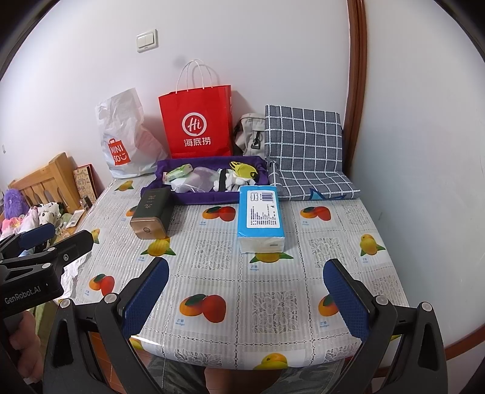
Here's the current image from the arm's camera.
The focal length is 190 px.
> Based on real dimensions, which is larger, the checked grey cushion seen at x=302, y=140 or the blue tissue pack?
The checked grey cushion.
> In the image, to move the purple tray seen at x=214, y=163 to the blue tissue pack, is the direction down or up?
Down.
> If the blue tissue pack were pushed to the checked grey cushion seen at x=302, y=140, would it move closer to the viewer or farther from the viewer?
Farther.
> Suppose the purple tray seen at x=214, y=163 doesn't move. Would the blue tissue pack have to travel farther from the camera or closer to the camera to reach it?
Farther.
